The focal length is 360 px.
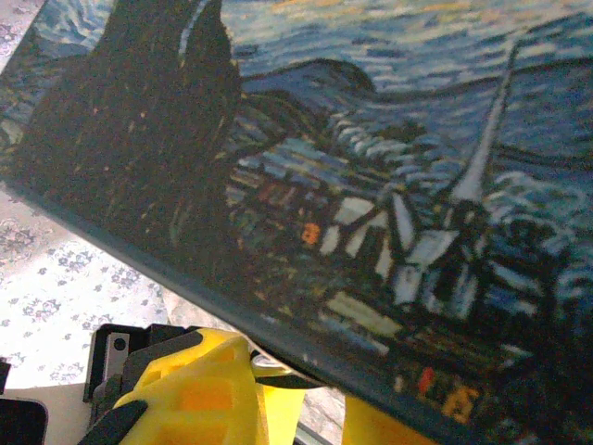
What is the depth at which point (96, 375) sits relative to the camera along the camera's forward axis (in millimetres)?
167

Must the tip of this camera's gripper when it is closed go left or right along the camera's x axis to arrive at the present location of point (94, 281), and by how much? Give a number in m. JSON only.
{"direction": "left", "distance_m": 0.347}

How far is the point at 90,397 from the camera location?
0.16 m

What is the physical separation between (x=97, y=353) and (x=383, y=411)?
160 mm

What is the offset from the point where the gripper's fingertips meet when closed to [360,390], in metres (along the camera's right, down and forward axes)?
(0.010, -0.007, -0.033)

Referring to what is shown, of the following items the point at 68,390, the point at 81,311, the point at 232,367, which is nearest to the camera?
the point at 232,367

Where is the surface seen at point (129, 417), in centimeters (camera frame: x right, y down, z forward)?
(-2.8, 3.2, 5.9)

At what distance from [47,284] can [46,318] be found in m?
0.06

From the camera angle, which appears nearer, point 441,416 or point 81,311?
point 441,416

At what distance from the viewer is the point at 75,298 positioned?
59.3 cm

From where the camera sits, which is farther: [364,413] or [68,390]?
[68,390]

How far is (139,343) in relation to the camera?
0.618 feet

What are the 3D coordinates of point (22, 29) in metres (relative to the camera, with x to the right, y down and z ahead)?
(-0.408, -0.287, 0.532)

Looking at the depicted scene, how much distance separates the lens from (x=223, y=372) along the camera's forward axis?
0.245ft

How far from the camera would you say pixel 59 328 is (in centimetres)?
57.9

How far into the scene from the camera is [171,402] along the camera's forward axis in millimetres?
63

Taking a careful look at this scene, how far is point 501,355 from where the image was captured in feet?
0.17

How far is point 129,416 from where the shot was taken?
59 mm

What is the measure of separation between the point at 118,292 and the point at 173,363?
1.871 feet

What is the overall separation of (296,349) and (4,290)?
643 millimetres

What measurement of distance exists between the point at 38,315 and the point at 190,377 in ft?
2.07

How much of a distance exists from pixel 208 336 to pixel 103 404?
54 millimetres

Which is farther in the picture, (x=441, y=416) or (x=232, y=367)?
(x=232, y=367)

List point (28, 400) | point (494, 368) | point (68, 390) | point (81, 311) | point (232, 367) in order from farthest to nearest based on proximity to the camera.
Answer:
point (81, 311), point (68, 390), point (28, 400), point (232, 367), point (494, 368)

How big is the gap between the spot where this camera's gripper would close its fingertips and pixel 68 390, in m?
0.12

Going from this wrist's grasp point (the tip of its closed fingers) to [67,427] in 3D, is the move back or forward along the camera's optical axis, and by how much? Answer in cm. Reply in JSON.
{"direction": "forward", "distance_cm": 5.0}

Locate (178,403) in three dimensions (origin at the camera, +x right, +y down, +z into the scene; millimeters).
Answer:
(-21, 32, 63)
